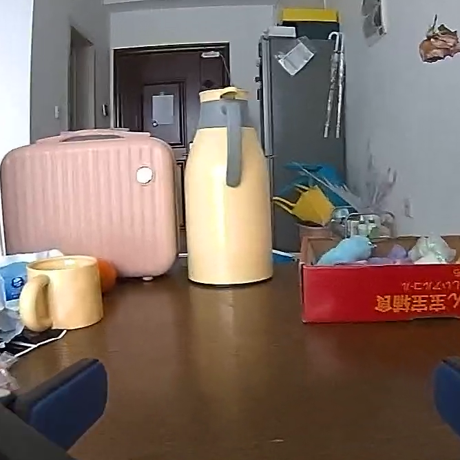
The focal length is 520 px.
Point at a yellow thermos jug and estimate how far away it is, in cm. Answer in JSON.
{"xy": [226, 194], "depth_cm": 77.4}
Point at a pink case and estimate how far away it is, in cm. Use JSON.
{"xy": [89, 202], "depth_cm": 79.1}
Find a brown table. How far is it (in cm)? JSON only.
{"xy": [247, 360], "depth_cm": 48.9}
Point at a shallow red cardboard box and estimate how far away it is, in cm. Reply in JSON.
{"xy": [426, 297], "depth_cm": 58.1}
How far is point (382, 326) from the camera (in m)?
0.577
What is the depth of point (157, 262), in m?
0.824
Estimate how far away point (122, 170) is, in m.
0.793
